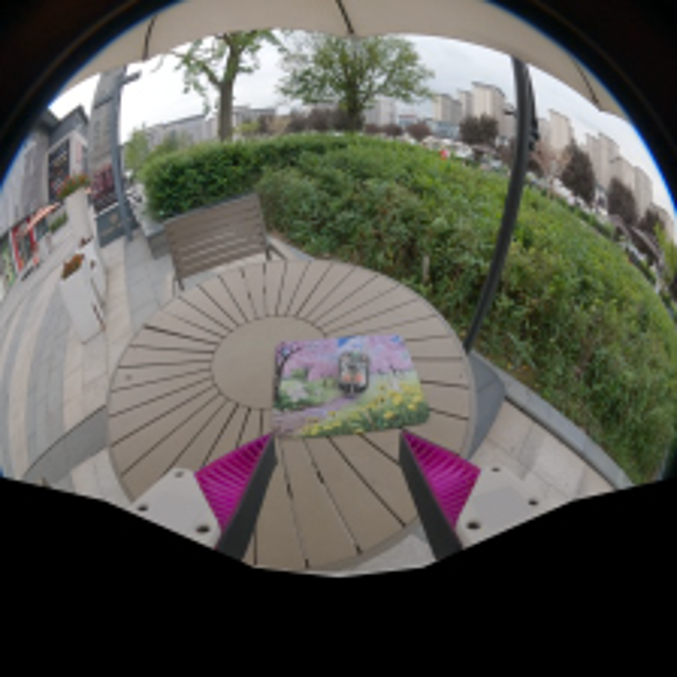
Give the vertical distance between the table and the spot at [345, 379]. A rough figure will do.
About 21 mm
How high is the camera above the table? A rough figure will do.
About 400 mm
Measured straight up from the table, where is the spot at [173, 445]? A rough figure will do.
About 0 mm
